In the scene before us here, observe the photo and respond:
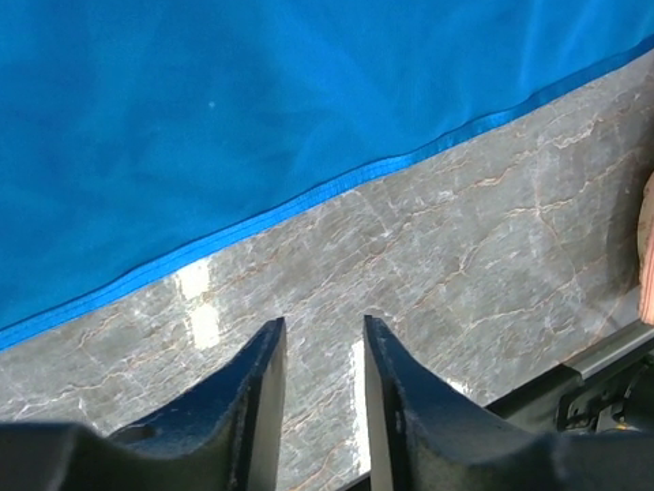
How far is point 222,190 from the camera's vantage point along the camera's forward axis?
0.221 meters

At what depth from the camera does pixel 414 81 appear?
0.257 meters

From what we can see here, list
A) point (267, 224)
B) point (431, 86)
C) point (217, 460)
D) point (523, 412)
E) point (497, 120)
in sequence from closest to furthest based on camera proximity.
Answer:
1. point (217, 460)
2. point (267, 224)
3. point (431, 86)
4. point (497, 120)
5. point (523, 412)

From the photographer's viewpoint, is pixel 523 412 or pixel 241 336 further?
pixel 523 412

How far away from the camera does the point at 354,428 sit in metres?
0.309

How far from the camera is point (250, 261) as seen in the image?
23.8 cm

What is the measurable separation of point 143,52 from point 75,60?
0.023 metres

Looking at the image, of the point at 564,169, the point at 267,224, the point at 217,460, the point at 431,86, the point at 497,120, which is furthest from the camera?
the point at 564,169

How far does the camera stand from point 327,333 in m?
0.276

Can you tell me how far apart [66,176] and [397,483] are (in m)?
0.159

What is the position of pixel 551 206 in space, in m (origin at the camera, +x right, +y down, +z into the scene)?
(0.146, -0.025, 0.347)

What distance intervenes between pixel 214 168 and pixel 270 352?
118 mm

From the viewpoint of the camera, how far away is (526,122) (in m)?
0.309

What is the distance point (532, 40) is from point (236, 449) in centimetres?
28.5

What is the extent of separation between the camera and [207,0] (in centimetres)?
19.7

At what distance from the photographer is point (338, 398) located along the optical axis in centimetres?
29.4

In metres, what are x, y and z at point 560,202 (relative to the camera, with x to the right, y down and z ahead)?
(0.154, -0.028, 0.351)

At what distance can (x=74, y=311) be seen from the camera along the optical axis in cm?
20.2

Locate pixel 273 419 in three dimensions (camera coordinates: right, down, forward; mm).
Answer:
(-12, 39, 120)

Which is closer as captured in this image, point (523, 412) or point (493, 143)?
point (493, 143)

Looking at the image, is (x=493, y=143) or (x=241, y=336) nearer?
(x=241, y=336)

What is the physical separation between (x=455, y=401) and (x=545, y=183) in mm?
280

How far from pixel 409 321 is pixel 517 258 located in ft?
0.299
